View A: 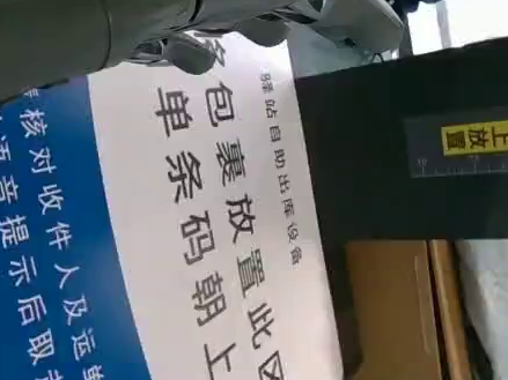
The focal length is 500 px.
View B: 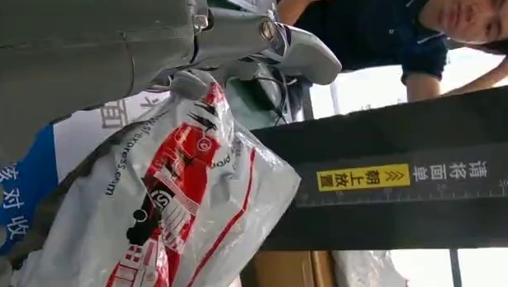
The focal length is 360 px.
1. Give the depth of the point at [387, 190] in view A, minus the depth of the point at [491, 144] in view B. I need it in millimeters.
95 mm
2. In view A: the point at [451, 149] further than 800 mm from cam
No
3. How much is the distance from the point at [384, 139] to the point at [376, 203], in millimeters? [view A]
56 mm
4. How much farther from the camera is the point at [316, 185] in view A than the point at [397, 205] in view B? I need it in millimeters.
94 mm
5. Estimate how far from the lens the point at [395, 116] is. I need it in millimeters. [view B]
354 mm
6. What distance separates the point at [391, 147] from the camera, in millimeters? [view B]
357 mm
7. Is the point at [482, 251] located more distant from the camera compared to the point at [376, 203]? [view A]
Yes
